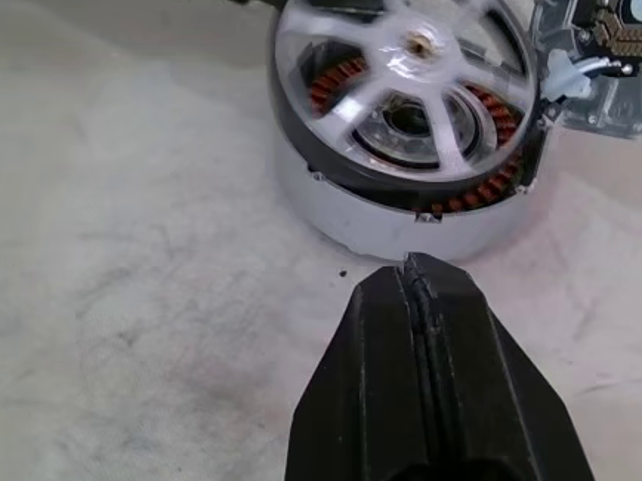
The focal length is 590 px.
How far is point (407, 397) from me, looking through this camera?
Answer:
0.065 meters
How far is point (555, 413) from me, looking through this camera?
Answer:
0.065 meters
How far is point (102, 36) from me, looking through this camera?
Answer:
0.257 meters
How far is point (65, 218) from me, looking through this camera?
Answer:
0.198 meters
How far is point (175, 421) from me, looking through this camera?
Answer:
0.159 meters
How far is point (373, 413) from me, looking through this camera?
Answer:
0.063 meters
